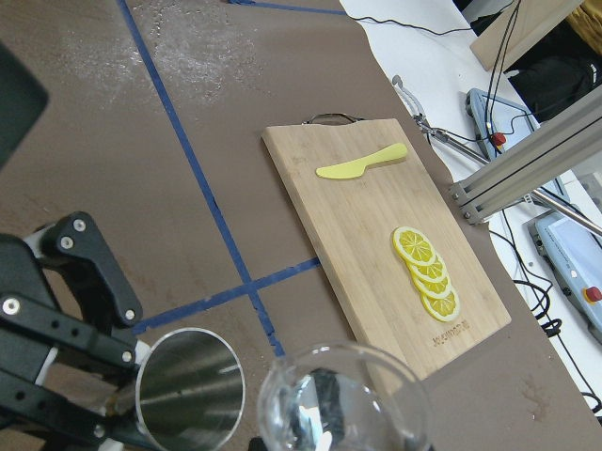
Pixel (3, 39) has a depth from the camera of 42.2 cm.
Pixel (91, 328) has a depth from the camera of 18.1 cm.
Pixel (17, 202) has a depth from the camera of 35.9 cm.
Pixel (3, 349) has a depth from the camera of 15.5 cm.
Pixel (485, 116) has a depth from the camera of 97.8 cm.
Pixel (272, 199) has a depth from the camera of 49.2 cm.
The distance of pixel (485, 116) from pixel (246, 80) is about 64.0 cm.
